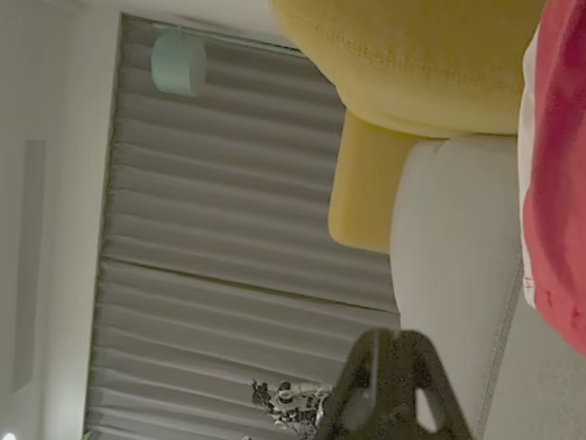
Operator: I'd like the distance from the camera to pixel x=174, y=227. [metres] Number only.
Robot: 4.130
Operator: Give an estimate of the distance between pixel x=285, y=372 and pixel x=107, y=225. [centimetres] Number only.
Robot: 142.8
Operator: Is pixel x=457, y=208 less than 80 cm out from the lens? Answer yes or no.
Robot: no
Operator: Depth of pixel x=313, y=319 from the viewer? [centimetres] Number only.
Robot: 407.6
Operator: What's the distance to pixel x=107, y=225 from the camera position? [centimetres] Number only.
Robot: 419.2
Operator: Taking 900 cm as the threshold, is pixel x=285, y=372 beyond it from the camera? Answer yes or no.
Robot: no
